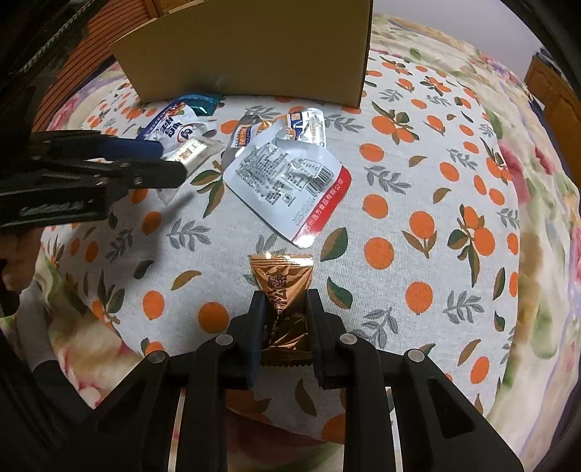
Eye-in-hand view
Guess how far the spot at pixel (173, 369) is from the lens.
2.5 in, roughly.
Guess how far the spot at pixel (357, 60) is from the lens.
5.3 in, roughly.
Guess how far the spot at pixel (114, 375) is from the lens.
4.8 in, roughly.
Guess how far the spot at pixel (369, 231) is from the lens.
5.6 in, roughly.
